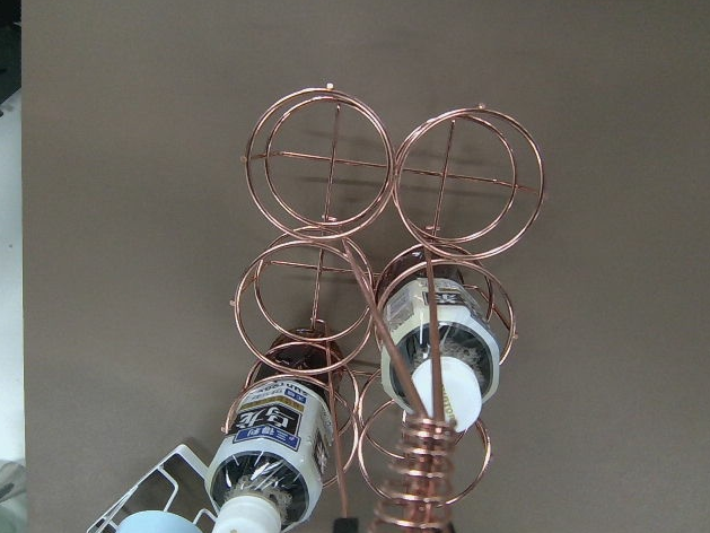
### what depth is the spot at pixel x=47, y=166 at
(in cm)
Approximately 45.2 centimeters.

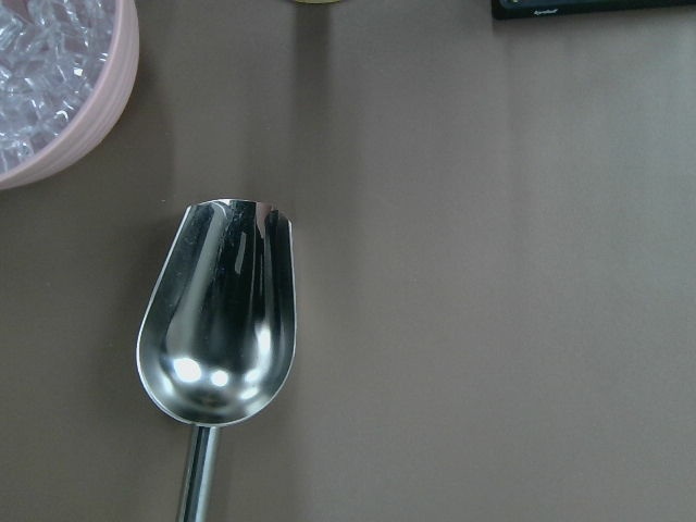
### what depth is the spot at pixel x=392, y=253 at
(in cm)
Approximately 35.7 centimeters.

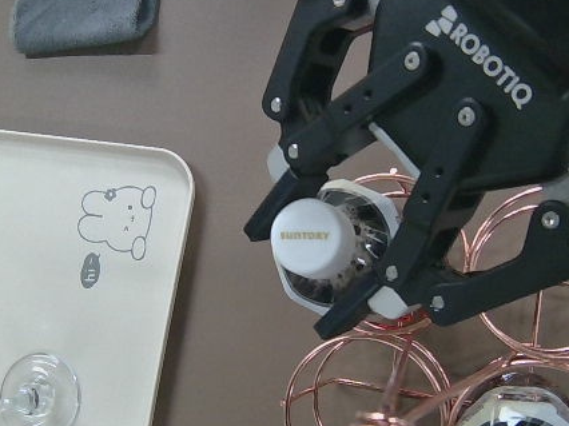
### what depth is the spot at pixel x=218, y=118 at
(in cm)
Approximately 49.9 centimeters.

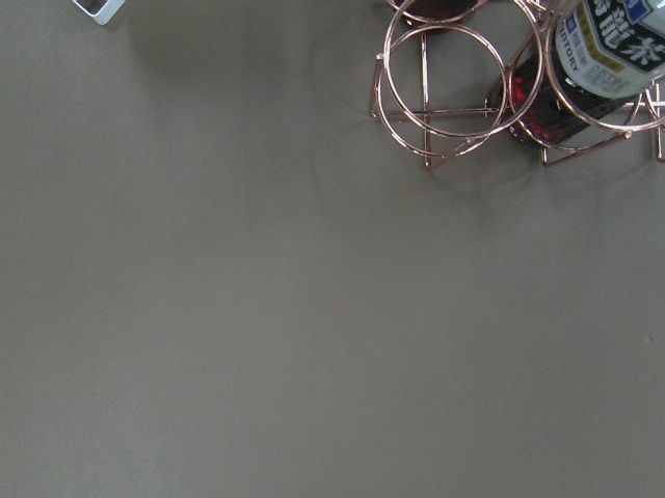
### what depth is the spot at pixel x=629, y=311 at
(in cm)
Approximately 36.7 centimeters.

